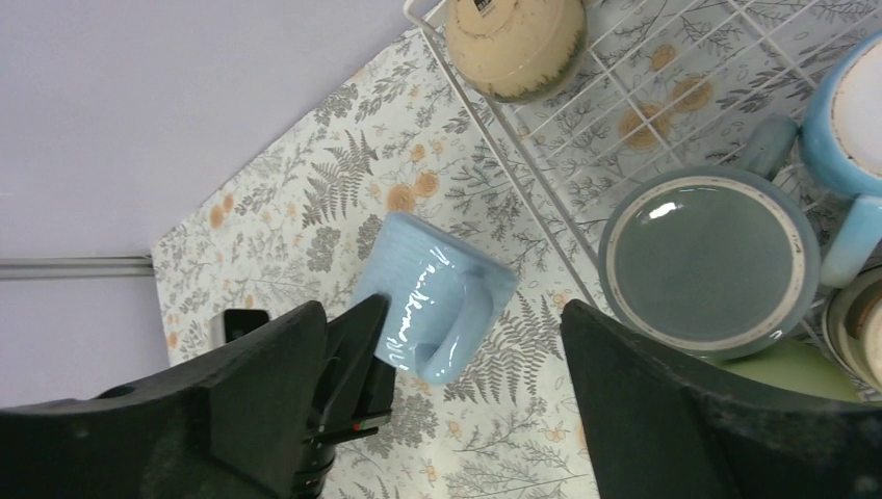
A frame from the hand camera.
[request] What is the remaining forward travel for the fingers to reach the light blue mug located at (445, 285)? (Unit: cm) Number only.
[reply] 7.2
